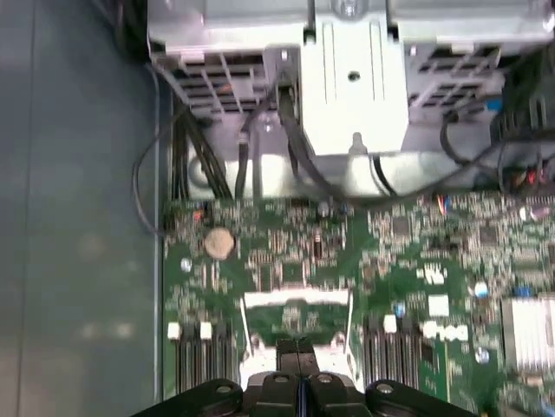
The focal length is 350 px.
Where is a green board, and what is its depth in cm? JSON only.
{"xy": [264, 271], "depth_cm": 23.3}
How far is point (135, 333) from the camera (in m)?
0.198
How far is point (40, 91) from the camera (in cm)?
12.4
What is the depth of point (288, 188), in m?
0.252
